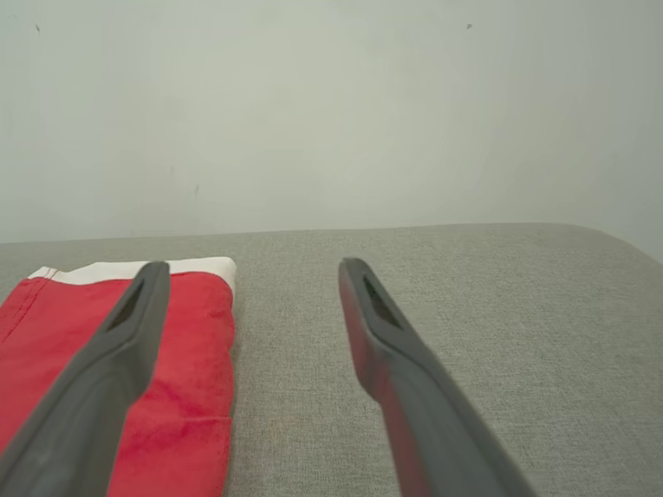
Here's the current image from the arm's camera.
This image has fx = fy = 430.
Compute the depth of pixel (506, 364) in camera coordinates. (in cm) From where the picture was taken, pixel (506, 364) is about 28.5 cm away.
Do you think pixel (230, 425) or pixel (431, 312) is closer to the camera? Between pixel (230, 425) and pixel (431, 312), the one more in the foreground is pixel (230, 425).
Which is closest to the camera between pixel (179, 204) and pixel (284, 366)? From the camera's viewpoint, the closer of pixel (179, 204) and pixel (284, 366) is pixel (284, 366).
Is it the case that pixel (434, 155) lies farther from the camera than pixel (241, 415)? Return a boolean. true
